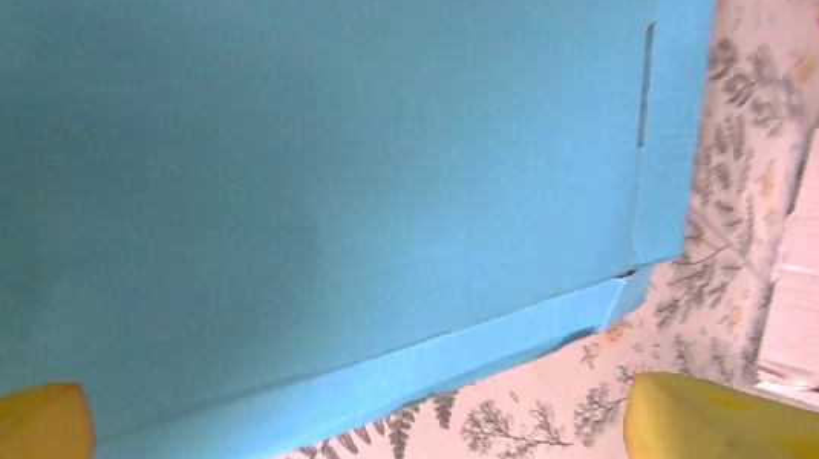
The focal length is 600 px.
Need to align with the box near 280,98: what's my horizontal and vertical correction? I need it in inches. Roughly is fine.
=> left 1 in, up 1 in
How far past the fingertips, in the pointing direction, is the box near 280,98? I need it in inches. Roughly is fine.
=> 3 in
